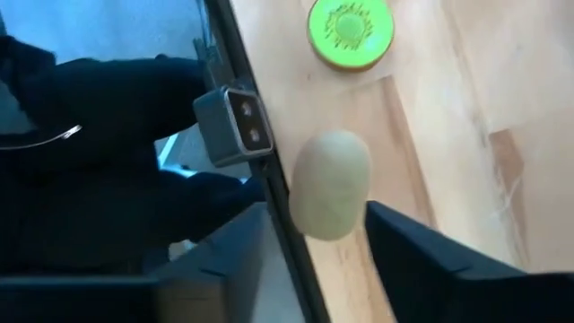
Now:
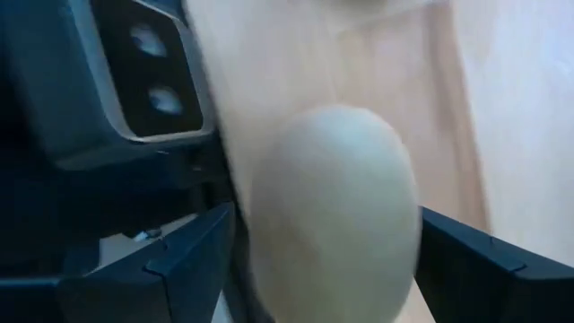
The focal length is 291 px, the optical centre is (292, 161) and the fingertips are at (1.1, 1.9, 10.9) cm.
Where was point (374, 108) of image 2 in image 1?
[356, 130]
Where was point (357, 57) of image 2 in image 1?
[347, 105]
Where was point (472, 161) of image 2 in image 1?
[414, 159]
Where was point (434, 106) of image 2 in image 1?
[390, 129]
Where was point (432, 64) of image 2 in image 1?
[386, 107]
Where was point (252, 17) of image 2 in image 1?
[291, 88]
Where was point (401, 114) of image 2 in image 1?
[372, 134]
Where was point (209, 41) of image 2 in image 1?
[268, 100]
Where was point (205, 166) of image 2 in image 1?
[268, 167]
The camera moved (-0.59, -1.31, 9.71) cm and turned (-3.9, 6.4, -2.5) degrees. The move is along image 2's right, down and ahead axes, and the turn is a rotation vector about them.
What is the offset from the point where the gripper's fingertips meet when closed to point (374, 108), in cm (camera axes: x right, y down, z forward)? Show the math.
Match in image 1: (356, 130)
Lens distortion: small
Without the rotation = (356, 130) rotated by (3.9, -6.4, 2.5) degrees = (325, 113)
Shift in x = 325 − 374 = -49 px
Pixels from centre = 325 − 292 = 33 px
Depth = (focal length × move right − pixels from centre × move ahead) / shift = (291 × (-0.59) − 33 × 9.71) / (-49) = (-171.69 − 320.43) / (-49) = -492.12 / (-49) = 10.0 cm
Right of the camera = (x − centre x) × depth / focal length = (374 − 292) × 10.0 / 291 = 2.8 cm
Down from the camera = (y − centre y) × depth / focal length = (108 − 161) × 10.0 / 291 = -1.8 cm
Offset = (right, down, depth) − fingertips = (2.8, -1.8, 10.0) − (1.1, 1.9, 10.9) = (1.7, -3.7, -0.9) cm
Is that point where the fingertips would close? no
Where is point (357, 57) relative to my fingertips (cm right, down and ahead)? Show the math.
Match in image 1: (347, 105)
Lens distortion: small
Without the rotation = (347, 105) rotated by (3.9, -6.4, 2.5) degrees = (317, 87)
Shift in x = 317 − 357 = -40 px
Pixels from centre = 317 − 292 = 25 px
Depth = (focal length × move right − pixels from centre × move ahead) / shift = (291 × (-0.59) − 25 × 9.71) / (-40) = (-171.69 − 242.75) / (-40) = -414.44 / (-40) = 10.4 cm
Right of the camera = (x − centre x) × depth / focal length = (357 − 292) × 10.4 / 291 = 2.3 cm
Down from the camera = (y − centre y) × depth / focal length = (57 − 161) × 10.4 / 291 = -3.7 cm
Offset = (right, down, depth) − fingertips = (2.3, -3.7, 10.4) − (1.1, 1.9, 10.9) = (1.2, -5.6, -0.5) cm
Is that point where the fingertips would close? no
